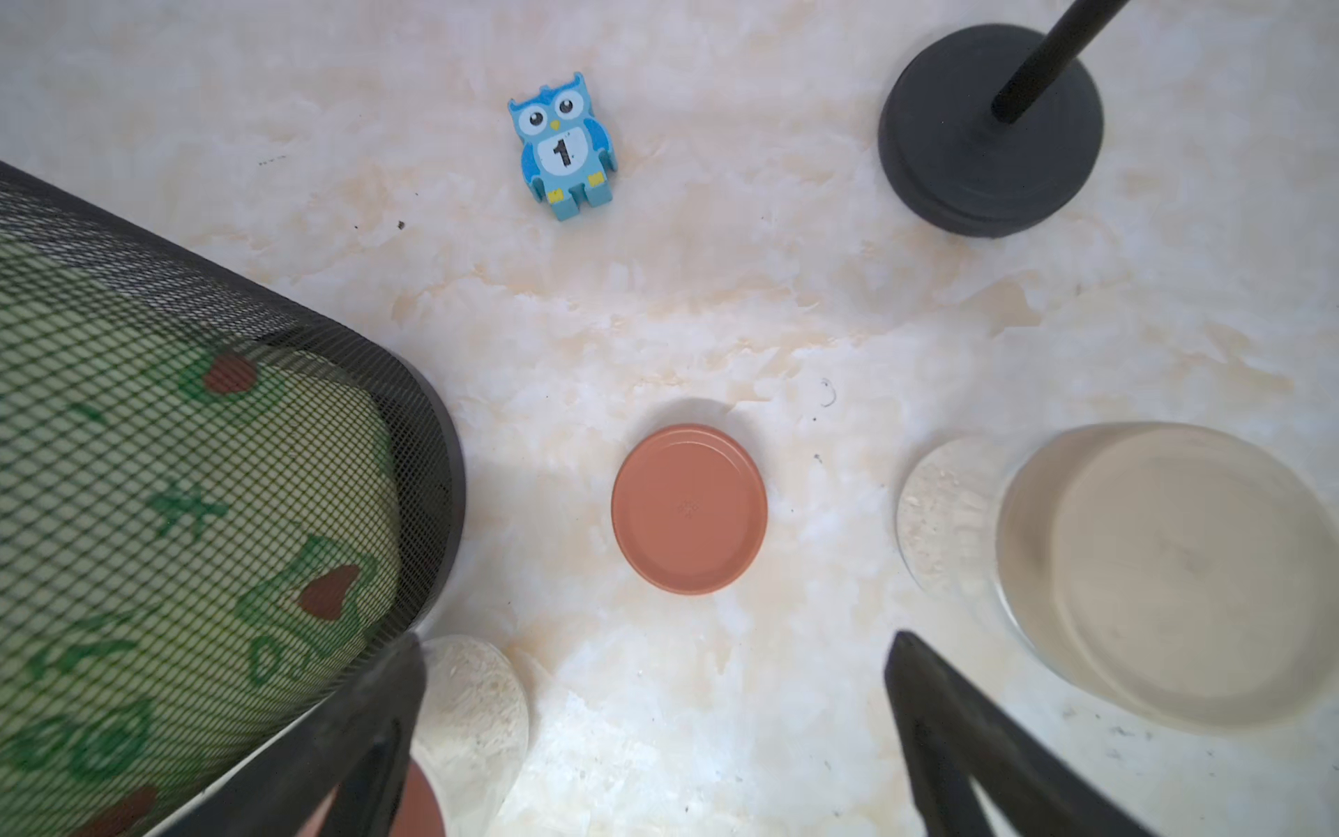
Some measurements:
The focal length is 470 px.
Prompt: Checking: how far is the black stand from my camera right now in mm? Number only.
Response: 254

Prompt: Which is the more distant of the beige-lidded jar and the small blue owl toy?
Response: small blue owl toy

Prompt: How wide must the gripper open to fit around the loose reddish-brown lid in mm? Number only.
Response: 80

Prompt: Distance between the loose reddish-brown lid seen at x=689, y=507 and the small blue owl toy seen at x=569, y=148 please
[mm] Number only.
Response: 197

